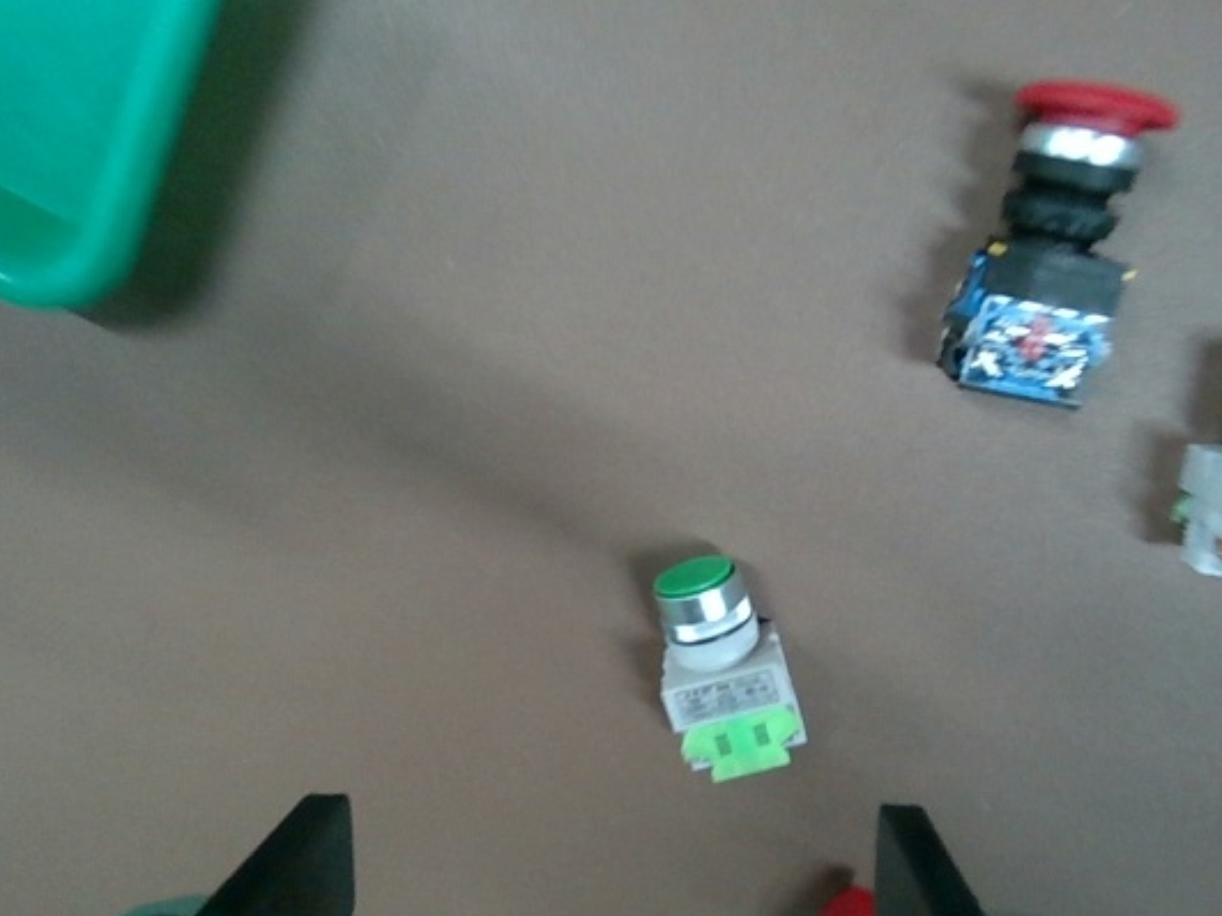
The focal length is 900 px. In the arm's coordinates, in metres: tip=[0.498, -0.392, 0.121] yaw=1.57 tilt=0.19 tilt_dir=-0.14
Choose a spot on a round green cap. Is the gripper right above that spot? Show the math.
Round green cap: at (693, 576)
Where the gripper would land: (649, 607)
Error right in the picture ≈ 0.014 m
Error up in the picture ≈ 0.016 m
Picture right, in the arm's axes = (cos(yaw), sin(yaw)) = (cos(1.57), sin(1.57)) = (0.001, 1.000)
Picture up, in the arm's axes = (-sin(yaw), cos(yaw)) = (-1.000, 0.001)
Move = error right · picture right + error up · picture up = 0.014 · (0.001, 1.000) + 0.016 · (-1.000, 0.001) = (-0.016, 0.014) m
Target = tip + move = (0.498, -0.392) + (-0.016, 0.014) = (0.482, -0.378) m
Length of the move = √((-0.016)² + 0.014²) = 0.021 m
Lined up (within 0.02 m)? 0.021 ≥ 0.02, so no
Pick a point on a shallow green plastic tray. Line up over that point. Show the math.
Shallow green plastic tray: at (63, 58)
Where the gripper would land: (649, 607)
Error right in the picture ≈ -0.154 m
Error up in the picture ≈ 0.162 m
Picture right, in the arm's axes = (cos(yaw), sin(yaw)) = (cos(1.57), sin(1.57)) = (0.001, 1.000)
Picture up, in the arm's axes = (-sin(yaw), cos(yaw)) = (-1.000, 0.001)
Move = error right · picture right + error up · picture up = -0.154 · (0.001, 1.000) + 0.162 · (-1.000, 0.001) = (-0.162, -0.154) m
Target = tip + move = (0.498, -0.392) + (-0.162, -0.154) = (0.336, -0.546) m
Length of the move = √((-0.162)² + (-0.154)²) = 0.224 m
Lined up to begin with (within 0.02 m)? 0.224 ≥ 0.02, so no
